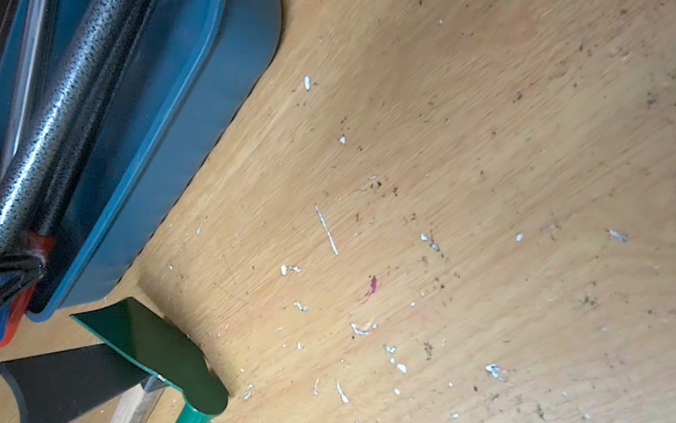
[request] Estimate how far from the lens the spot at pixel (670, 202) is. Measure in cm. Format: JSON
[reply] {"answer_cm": 19.3}
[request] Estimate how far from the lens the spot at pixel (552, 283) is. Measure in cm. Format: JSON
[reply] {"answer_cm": 21.3}
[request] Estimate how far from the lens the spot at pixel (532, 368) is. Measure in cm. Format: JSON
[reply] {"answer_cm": 21.5}
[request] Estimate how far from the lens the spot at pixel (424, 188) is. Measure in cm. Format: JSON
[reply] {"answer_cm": 24.6}
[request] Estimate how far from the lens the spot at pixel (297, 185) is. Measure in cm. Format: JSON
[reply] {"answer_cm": 29.1}
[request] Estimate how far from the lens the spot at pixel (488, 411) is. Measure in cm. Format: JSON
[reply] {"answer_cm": 22.4}
